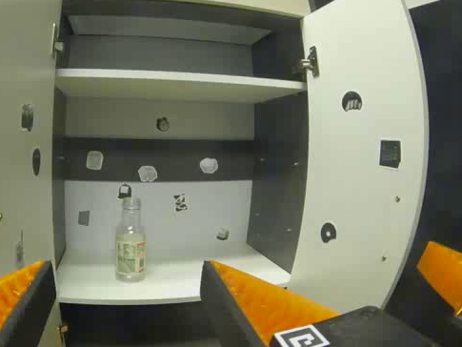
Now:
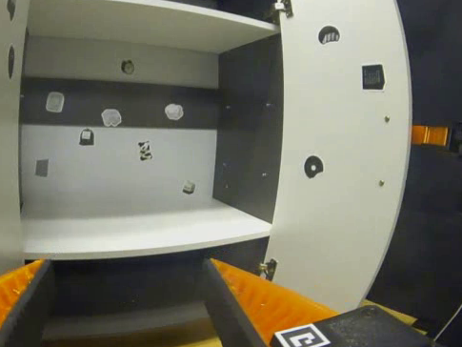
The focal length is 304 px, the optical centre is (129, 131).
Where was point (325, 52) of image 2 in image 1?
[347, 120]
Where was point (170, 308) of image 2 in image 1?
[191, 346]
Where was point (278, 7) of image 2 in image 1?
[305, 63]
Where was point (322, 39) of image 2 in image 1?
[345, 106]
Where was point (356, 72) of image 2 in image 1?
[375, 146]
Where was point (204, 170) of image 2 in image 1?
[238, 217]
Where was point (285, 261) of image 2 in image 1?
hidden
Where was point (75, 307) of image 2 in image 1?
[106, 341]
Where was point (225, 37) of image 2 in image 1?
[255, 93]
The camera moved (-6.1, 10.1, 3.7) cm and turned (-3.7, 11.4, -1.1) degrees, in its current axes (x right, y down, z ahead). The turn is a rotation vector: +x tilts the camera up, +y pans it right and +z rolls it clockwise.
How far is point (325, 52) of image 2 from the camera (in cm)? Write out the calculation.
Same point in image 1: (347, 120)
Lens distortion: too large to triangulate
Depth by eye ≈ 39.7 cm
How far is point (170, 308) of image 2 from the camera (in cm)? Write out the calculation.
Same point in image 1: (191, 346)
Lens distortion: too large to triangulate
Depth by eye ≈ 50.6 cm
